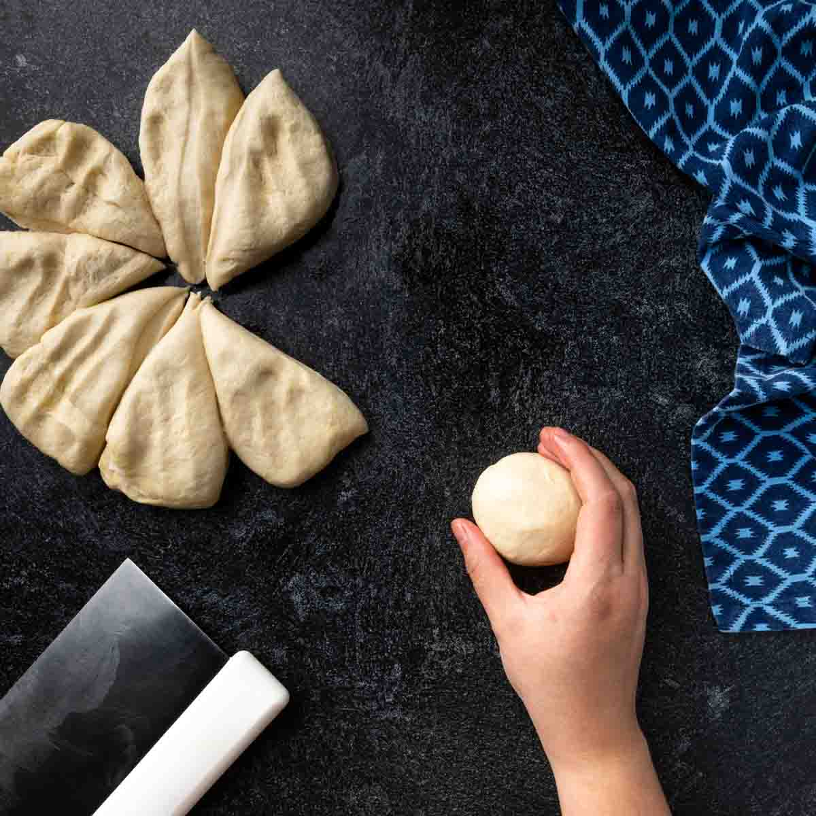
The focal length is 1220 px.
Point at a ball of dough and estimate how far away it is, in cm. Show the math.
Pixel: (527, 509)
Edges: (498, 461), (560, 562)
Size in the image = √((560 - 498)² + (562 - 461)²) = 119 px
Real size ≈ 5.8 cm
Distance from the camera = focal length · real size / size in the image = 1220 · 5.8 / 119 = 59.5 cm
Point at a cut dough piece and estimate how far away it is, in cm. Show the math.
Pixel: (188, 146)
Edges: (183, 276), (195, 31)
Size in the image = √((195 - 183)² + (276 - 31)²) = 245 px
Real size ≈ 12.3 cm
Distance from the camera = focal length · real size / size in the image = 1220 · 12.3 / 245 = 61.2 cm
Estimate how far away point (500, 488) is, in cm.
59.4
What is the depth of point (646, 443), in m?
0.63
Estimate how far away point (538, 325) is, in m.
0.63
